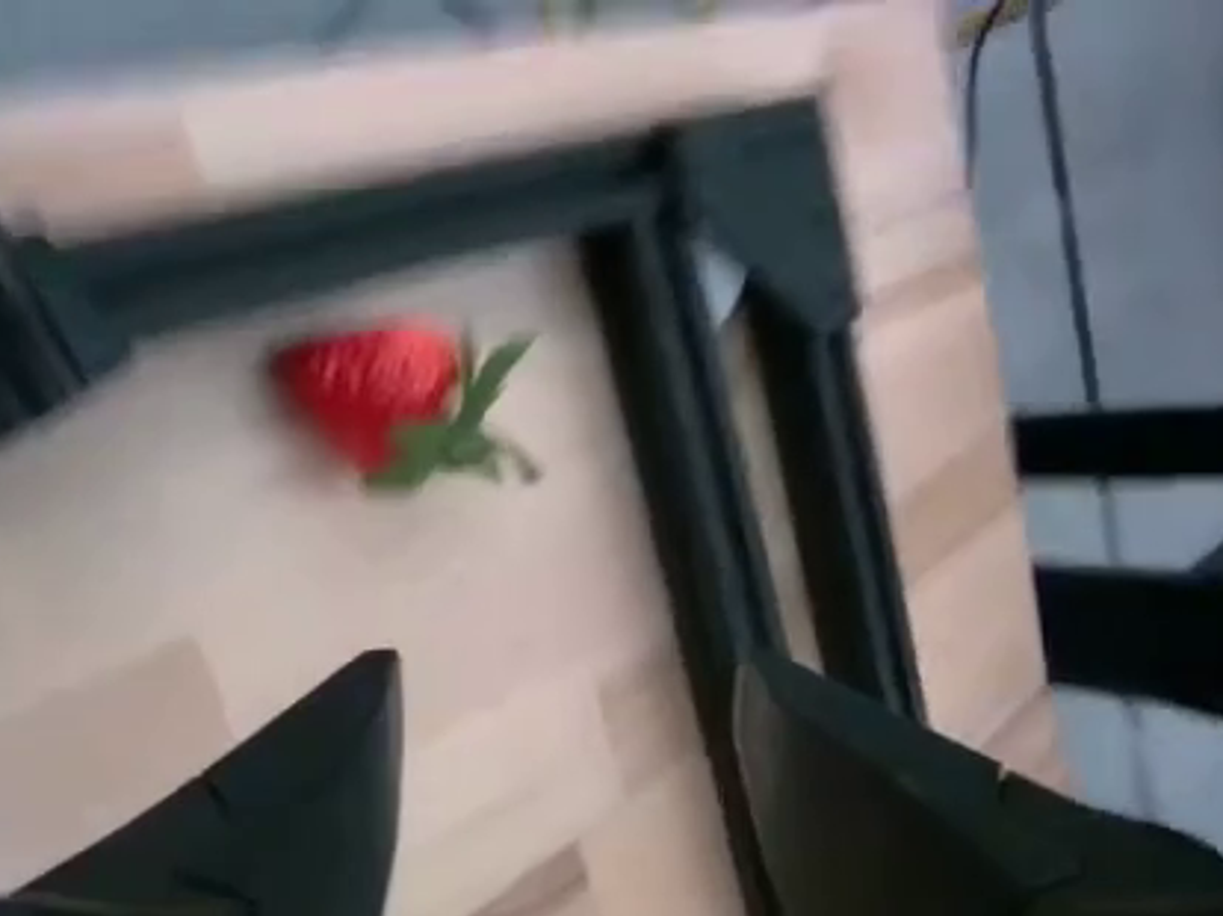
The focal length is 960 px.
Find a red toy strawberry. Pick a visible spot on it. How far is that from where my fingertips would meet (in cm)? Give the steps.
Where the fingertips would meet: pixel (599, 695), depth ≈ 10.9 cm
Red toy strawberry: pixel (394, 388), depth ≈ 17.1 cm
Ahead = object depth − fingertip depth = 17.1 − 10.9 = 6.2 cm
Right of the fingertips ≈ -3.1 cm
Down from the fingertips ≈ -4.4 cm
Total distance = √(ahead² + right² + down²) = √(6.2² + (-3.1)² + (-4.4)²) = 8.2 cm
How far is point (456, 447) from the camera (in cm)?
18.4
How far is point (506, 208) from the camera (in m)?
0.197
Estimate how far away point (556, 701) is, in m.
0.233
